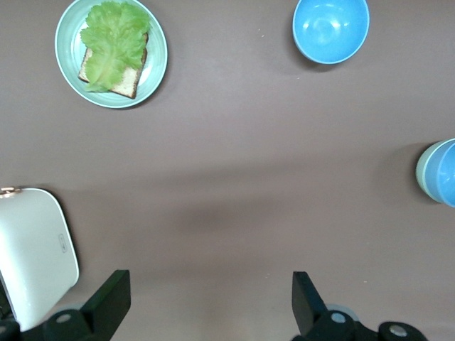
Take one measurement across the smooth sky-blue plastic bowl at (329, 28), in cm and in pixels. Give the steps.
Real span ≈ 13.3 cm
Opposite edges: (293, 31), (367, 31)
Apparent span = 367 − 293 = 74 px
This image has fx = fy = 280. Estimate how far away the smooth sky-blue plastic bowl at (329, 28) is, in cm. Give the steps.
Distance from the camera = focal length × real span / apparent span = 280 × 13.3 / 74 = 50.3 cm
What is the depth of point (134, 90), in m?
0.524
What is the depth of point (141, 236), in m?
0.598
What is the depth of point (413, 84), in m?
0.553
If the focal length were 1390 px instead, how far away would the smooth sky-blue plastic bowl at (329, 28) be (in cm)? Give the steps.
Distance from the camera = focal length × real span / apparent span = 1390 × 13.3 / 74 = 249.8 cm
